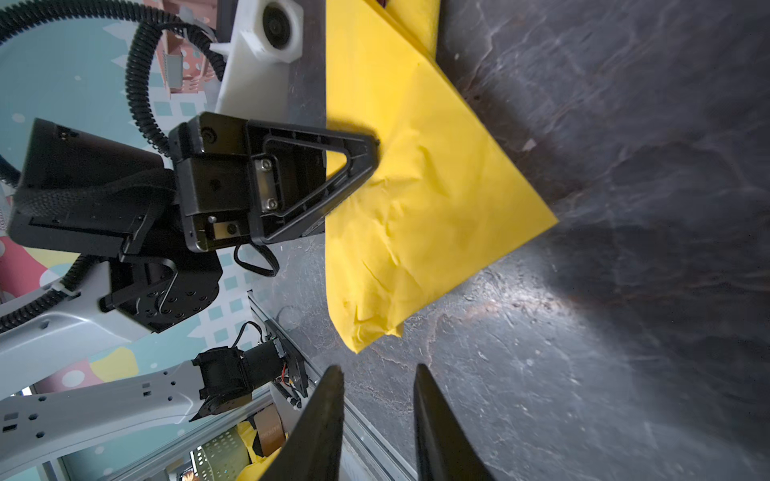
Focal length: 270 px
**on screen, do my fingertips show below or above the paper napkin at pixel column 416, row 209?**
The fingertips appear below the paper napkin at pixel column 416, row 209 in the photo.

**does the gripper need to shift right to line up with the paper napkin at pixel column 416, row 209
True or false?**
true

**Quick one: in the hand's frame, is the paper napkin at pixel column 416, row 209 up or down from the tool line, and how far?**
You'd move 4.6 centimetres up.

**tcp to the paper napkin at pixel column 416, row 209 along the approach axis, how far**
3.8 centimetres from the fingertips.

